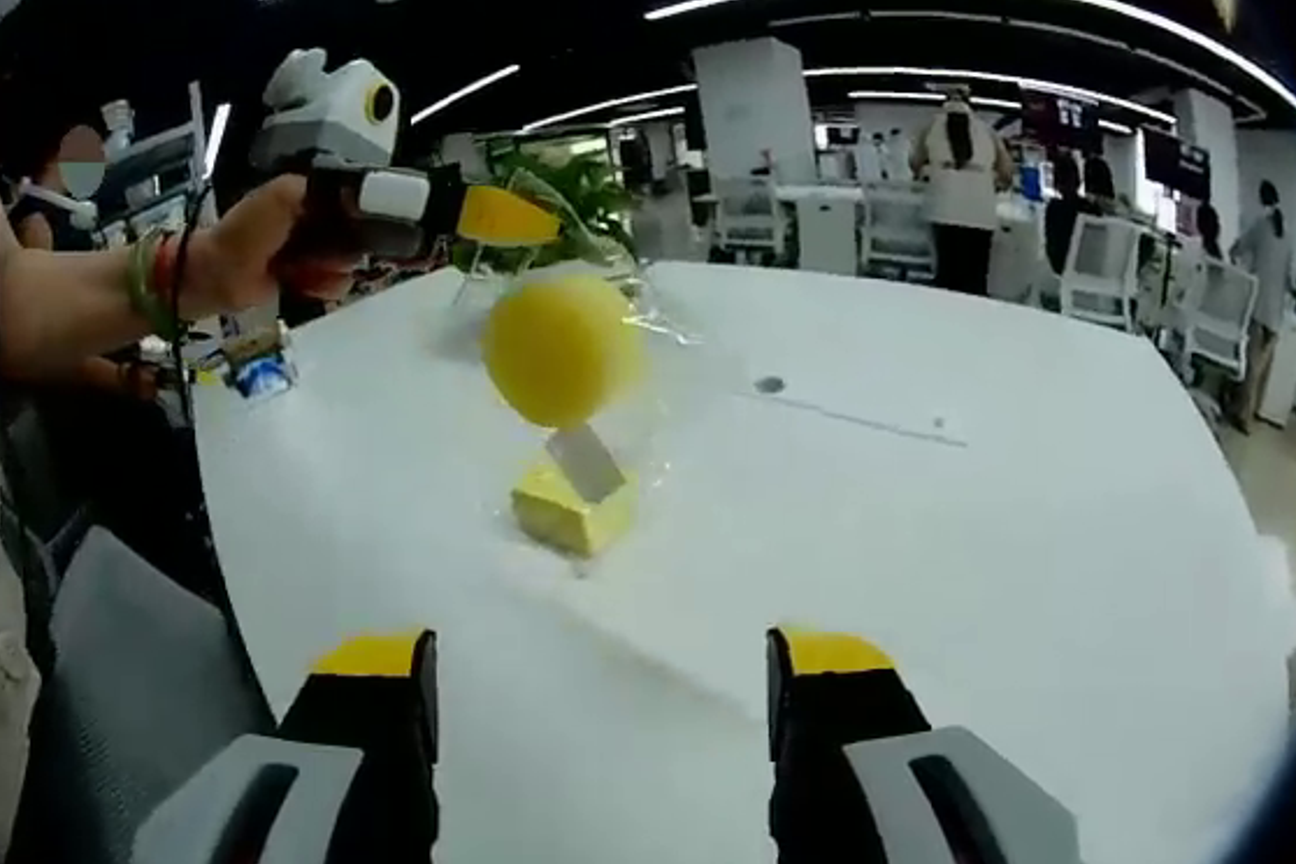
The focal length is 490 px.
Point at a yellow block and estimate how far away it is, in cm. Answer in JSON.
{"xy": [553, 514], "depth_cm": 38.6}
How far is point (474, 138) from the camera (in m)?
5.46
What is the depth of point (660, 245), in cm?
492.0
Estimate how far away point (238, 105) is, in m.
3.07
